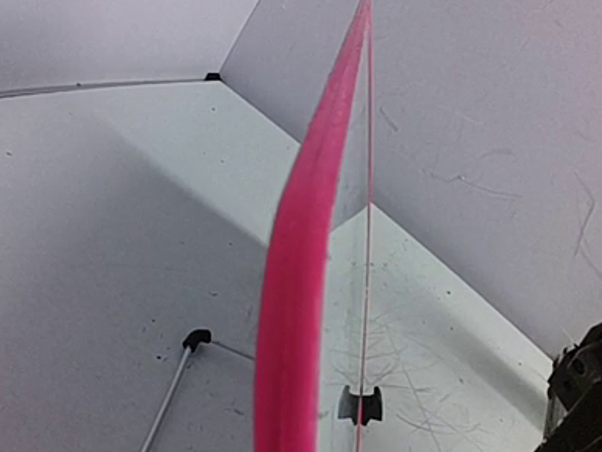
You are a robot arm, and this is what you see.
Give me the depth of the surface at [466, 356].
[a] 130.6 centimeters
[b] 27.4 centimeters
[c] 59.8 centimeters
[d] 285.2 centimeters
c
Give me the depth of the surface at [14, 364].
[a] 47.2 centimeters
[b] 30.2 centimeters
[c] 73.8 centimeters
b
Give me the depth of the surface at [404, 143].
[a] 79.5 centimeters
[b] 54.6 centimeters
a
Give me the depth of the surface at [266, 19].
[a] 86.4 centimeters
[b] 123.1 centimeters
[c] 175.2 centimeters
[d] 249.5 centimeters
a
Give me the depth of the surface at [42, 440].
[a] 14.4 centimeters
[b] 27.4 centimeters
[c] 52.2 centimeters
b
Give me the depth of the surface at [210, 13].
[a] 115.7 centimeters
[b] 78.6 centimeters
b
Distance from camera to the surface at [582, 109]: does it exceed 31 centimeters?
[a] Yes
[b] No
a
Q: distance between the surface at [582, 109] and the surface at [404, 143]?
[a] 27.5 centimeters
[b] 60.3 centimeters
[c] 132.1 centimeters
a
